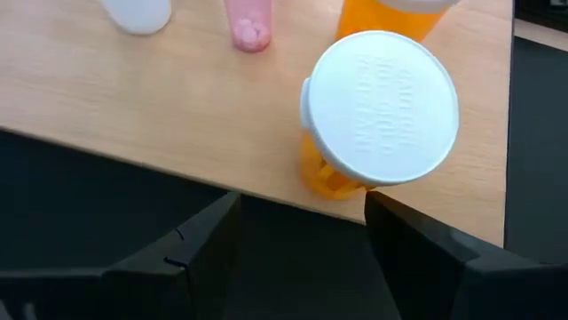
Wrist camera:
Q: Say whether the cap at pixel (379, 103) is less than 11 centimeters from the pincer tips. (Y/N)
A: Y
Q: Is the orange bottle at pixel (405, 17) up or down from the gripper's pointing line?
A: up
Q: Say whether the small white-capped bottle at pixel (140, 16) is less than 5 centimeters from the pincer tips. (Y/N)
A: N
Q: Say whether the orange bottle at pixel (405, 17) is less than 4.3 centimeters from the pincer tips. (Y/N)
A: N
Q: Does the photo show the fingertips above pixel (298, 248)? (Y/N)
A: Y
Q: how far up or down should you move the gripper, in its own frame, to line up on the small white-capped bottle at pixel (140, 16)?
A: up by 7.4 centimeters
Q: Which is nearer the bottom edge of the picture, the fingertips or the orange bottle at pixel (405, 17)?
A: the fingertips
